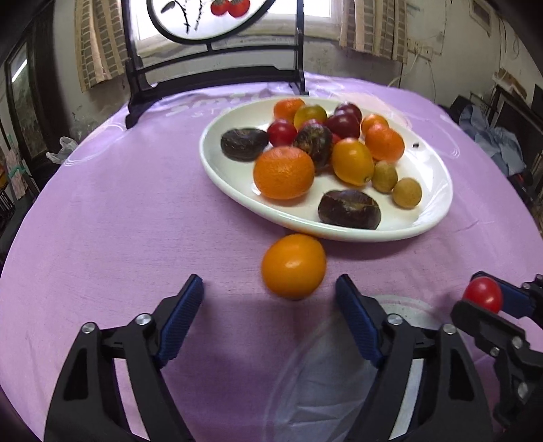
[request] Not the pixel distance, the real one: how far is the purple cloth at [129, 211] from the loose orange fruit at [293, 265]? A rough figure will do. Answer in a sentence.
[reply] My estimate is 6 inches.
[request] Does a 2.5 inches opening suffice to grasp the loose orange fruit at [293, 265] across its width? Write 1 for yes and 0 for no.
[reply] 1
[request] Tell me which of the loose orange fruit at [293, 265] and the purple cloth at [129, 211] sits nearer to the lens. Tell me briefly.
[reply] Going with the loose orange fruit.
